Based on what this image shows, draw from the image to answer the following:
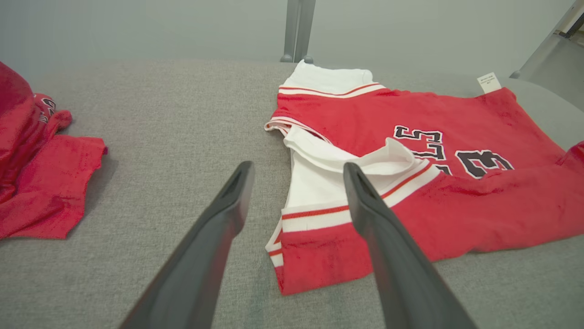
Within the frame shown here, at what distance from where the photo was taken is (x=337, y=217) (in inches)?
6.83

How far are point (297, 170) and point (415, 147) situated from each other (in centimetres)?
14.9

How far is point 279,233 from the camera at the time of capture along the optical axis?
180 mm

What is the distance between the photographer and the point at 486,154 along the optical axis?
26.3 cm

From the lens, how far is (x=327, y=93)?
304 mm

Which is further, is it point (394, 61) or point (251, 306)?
point (394, 61)

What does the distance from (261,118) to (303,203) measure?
0.13 m

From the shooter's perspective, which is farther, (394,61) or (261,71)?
(394,61)

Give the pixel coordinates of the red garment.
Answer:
[41, 160]

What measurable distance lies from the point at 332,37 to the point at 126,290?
2.462 feet

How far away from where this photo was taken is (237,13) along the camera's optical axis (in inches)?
23.28

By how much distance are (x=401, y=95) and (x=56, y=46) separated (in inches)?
33.14

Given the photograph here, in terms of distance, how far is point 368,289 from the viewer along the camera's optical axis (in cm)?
16.7

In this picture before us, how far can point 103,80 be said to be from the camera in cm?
30.5

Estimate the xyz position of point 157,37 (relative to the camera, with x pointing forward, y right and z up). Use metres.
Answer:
(0.595, -0.368, 0.327)

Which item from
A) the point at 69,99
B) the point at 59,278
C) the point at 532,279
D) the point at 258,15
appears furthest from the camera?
the point at 258,15

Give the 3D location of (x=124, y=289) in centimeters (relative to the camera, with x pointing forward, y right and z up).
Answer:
(14.8, -11.6, -9.2)

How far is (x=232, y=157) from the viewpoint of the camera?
0.23 meters
